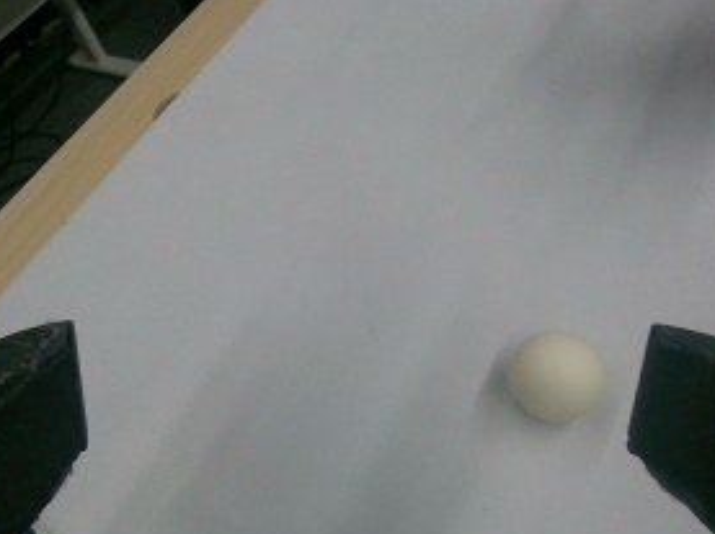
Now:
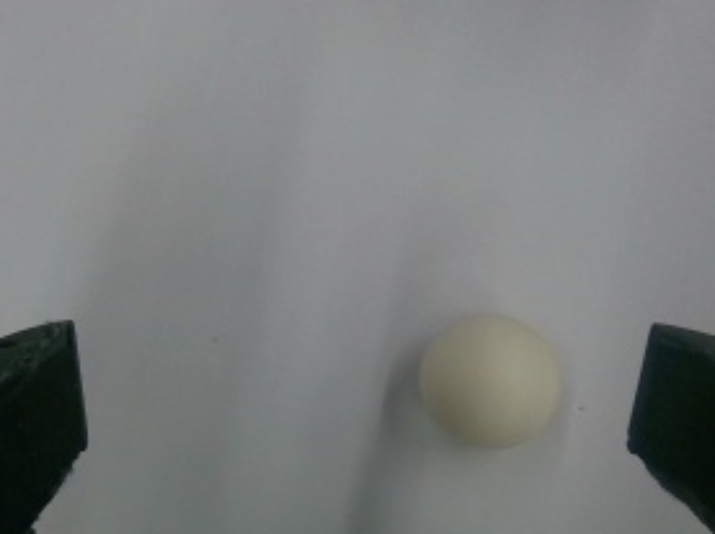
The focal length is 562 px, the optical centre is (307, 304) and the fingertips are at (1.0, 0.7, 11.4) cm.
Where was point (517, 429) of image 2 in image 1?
[568, 410]
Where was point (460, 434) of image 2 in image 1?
[528, 407]
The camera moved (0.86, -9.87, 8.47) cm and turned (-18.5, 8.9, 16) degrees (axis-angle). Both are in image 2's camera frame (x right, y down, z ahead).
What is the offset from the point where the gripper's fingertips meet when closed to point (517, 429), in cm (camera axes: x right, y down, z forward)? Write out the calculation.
Same point in image 1: (568, 410)
Lens distortion: small
Corrected for the turn = (568, 410) rotated by (18.5, -8.9, -16) degrees = (464, 167)
Disparity in y = 167 - 429 = -262 px
Pixels from centre = 167 - 304 = -137 px
Depth = (focal length * move down - pixels from centre * move ahead) / disparity = (562 * (-9.87) - (-137) * 8.47) / (-262) = (-5546.94 - (-1160.39)) / (-262) = -4386.55 / (-262) = 16.7 cm
Right of the camera = (x - centre x) * depth / focal length = (517 - 307) * 16.7 / 562 = 6.2 cm
Down from the camera = (y - centre y) * depth / focal length = (429 - 304) * 16.7 / 562 = 3.7 cm
From the fingertips = (right, down, depth) - fingertips = (6.2, 3.7, 16.7) - (1.0, 0.7, 11.4) = (5.2, 3.0, 5.3) cm
Would the fingertips close on that exact spot? no
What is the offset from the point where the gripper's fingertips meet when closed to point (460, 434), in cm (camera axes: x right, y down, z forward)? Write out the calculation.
Same point in image 1: (528, 407)
Lens distortion: small
Corrected for the turn = (528, 407) rotated by (18.5, -8.9, -16) degrees = (428, 175)
Disparity in y = 175 - 434 = -259 px
Pixels from centre = 175 - 304 = -129 px
Depth = (focal length * move down - pixels from centre * move ahead) / disparity = (562 * (-9.87) - (-129) * 8.47) / (-259) = (-5546.94 - (-1092.63)) / (-259) = -4454.31 / (-259) = 17.2 cm
Right of the camera = (x - centre x) * depth / focal length = (460 - 307) * 17.2 / 562 = 4.7 cm
Down from the camera = (y - centre y) * depth / focal length = (434 - 304) * 17.2 / 562 = 4.0 cm
From the fingertips = (right, down, depth) - fingertips = (4.7, 4.0, 17.2) - (1.0, 0.7, 11.4) = (3.7, 3.3, 5.8) cm
Would the fingertips close on that exact spot? no
